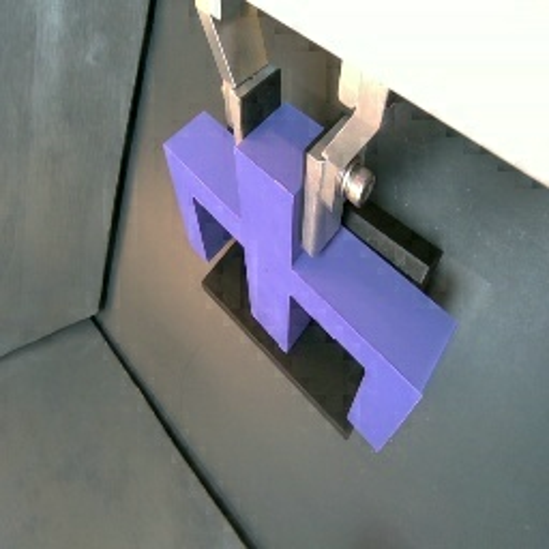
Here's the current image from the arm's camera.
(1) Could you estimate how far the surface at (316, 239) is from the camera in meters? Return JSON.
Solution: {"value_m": 0.136}
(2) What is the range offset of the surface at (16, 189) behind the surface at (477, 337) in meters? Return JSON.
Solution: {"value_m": 0.138}
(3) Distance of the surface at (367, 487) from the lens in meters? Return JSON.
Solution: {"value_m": 0.217}
